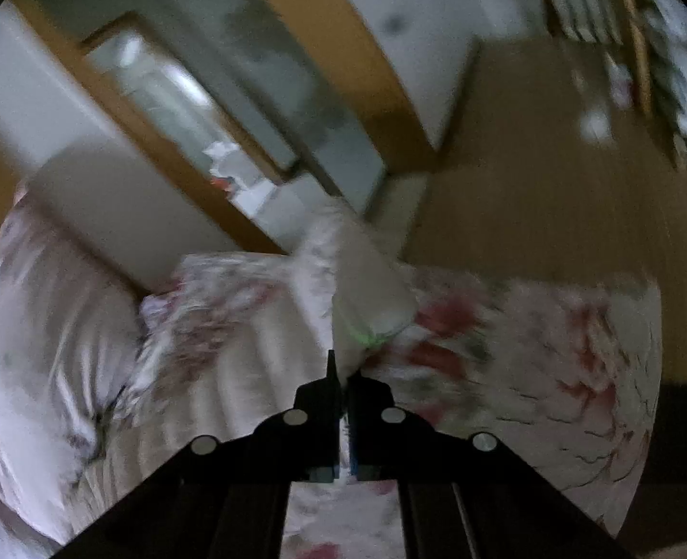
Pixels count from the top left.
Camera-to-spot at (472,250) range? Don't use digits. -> eighty-nine centimetres
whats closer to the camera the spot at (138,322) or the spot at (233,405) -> the spot at (233,405)
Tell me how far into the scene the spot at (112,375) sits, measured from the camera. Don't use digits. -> twenty-nine centimetres
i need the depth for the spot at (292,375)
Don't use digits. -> nineteen centimetres
